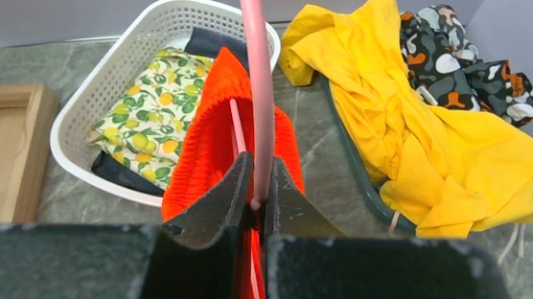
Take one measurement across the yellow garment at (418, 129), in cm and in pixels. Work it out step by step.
Physical span ≈ 43.4 cm
Opposite edges: (298, 13), (514, 221)
Span in pixels = √((514 − 298)² + (221 − 13)²) = 300 px
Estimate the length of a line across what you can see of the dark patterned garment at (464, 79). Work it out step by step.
Physical span ≈ 24.8 cm
Opposite edges: (400, 20), (517, 127)
Span in pixels = √((517 − 400)² + (127 − 20)²) = 159 px
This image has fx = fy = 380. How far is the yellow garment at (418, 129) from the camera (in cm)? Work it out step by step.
Distance = focal length × physical span ÷ span in pixels = 380 × 43.4 ÷ 300 = 55.0 cm
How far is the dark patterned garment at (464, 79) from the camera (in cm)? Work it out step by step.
Distance = focal length × physical span ÷ span in pixels = 380 × 24.8 ÷ 159 = 59.3 cm
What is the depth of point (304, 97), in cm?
66.7
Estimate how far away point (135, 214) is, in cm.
53.4
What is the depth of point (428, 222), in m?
0.449
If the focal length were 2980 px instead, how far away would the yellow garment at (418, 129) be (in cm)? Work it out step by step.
Distance = focal length × physical span ÷ span in pixels = 2980 × 43.4 ÷ 300 = 431.1 cm
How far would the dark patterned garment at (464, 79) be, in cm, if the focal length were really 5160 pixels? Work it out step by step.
Distance = focal length × physical span ÷ span in pixels = 5160 × 24.8 ÷ 159 = 804.8 cm
